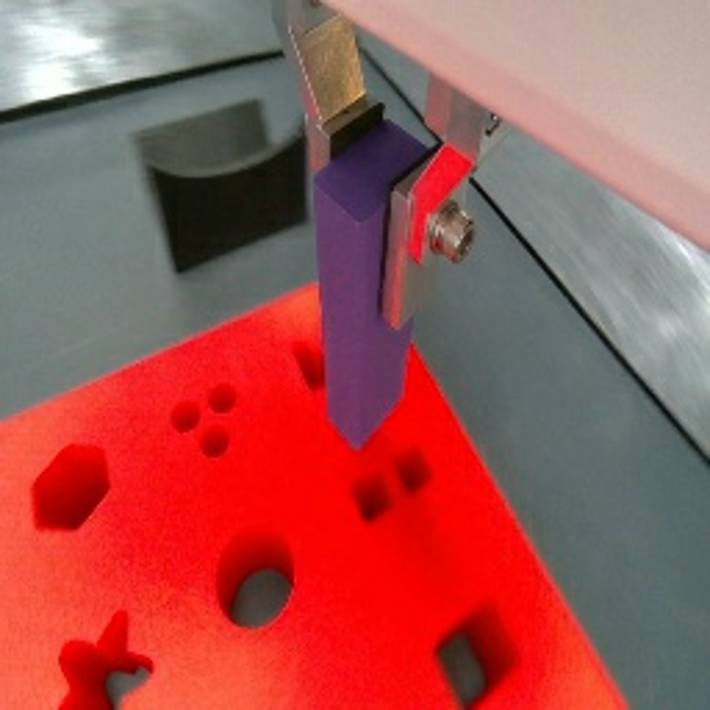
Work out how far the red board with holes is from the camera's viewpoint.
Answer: From the viewpoint of this photo, the red board with holes is 20.5 centimeters away.
